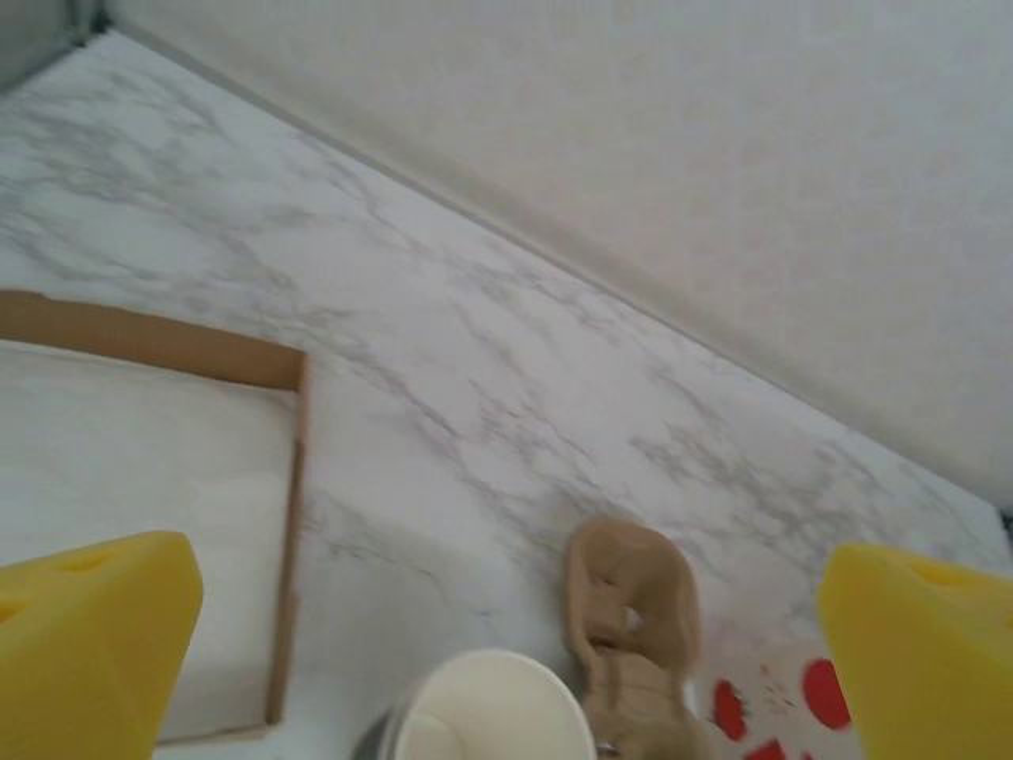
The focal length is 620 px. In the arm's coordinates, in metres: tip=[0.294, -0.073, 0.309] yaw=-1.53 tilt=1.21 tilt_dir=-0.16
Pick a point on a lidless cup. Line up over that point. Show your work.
Lidless cup: pixel (483, 714)
Spot straight below the gripper: (236, 745)
Gap right in the image ~ 0.107 m
Gap up in the image ~ 0.016 m
Image right, in the arm's axes = (cos(yaw), sin(yaw)) = (cos(-1.53), sin(-1.53)) = (0.041, -0.999)
Image up, in the arm's axes = (-sin(yaw), cos(yaw)) = (0.999, 0.041)
Move = gap right * image right + gap up * image up = 0.107 * (0.041, -0.999) + 0.016 * (0.999, 0.041) = (0.020, -0.106) m
Target = tip + move = (0.294, -0.073) + (0.020, -0.106) = (0.314, -0.179) m
Length of the move = sqrt(0.020**2 + (-0.106)**2) = 0.108 m
Lined up already (within 0.02 m)? 0.108 >= 0.02, so no
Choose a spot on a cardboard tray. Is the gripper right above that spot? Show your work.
Cardboard tray: pixel (144, 477)
Spot straight below the gripper: (236, 745)
Gap right in the image ~ -0.083 m
Gap up in the image ~ 0.126 m
Image right, in the arm's axes = (cos(yaw), sin(yaw)) = (cos(-1.53), sin(-1.53)) = (0.041, -0.999)
Image up, in the arm's axes = (-sin(yaw), cos(yaw)) = (0.999, 0.041)
Move = gap right * image right + gap up * image up = -0.083 * (0.041, -0.999) + 0.126 * (0.999, 0.041) = (0.122, 0.088) m
Target = tip + move = (0.294, -0.073) + (0.122, 0.088) = (0.416, 0.015) m
Length of the move = sqrt(0.122**2 + 0.088**2) = 0.150 m
Lined up (within 0.02 m)? 0.150 >= 0.02, so no
